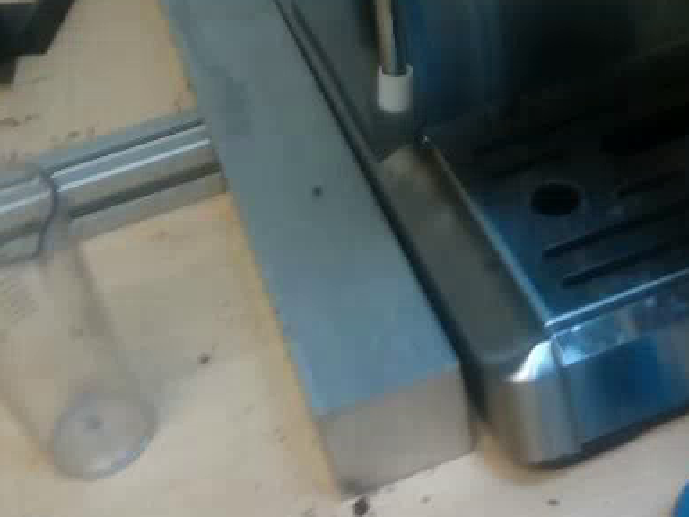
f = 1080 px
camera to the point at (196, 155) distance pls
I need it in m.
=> Roughly 0.501 m.
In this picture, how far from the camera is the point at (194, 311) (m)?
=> It's 0.464 m away.
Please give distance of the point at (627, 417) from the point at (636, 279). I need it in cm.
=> My estimate is 4.8 cm.
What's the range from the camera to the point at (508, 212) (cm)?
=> It's roughly 39.3 cm from the lens.
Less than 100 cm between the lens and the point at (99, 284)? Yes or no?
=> Yes
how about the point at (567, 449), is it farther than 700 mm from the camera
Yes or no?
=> No
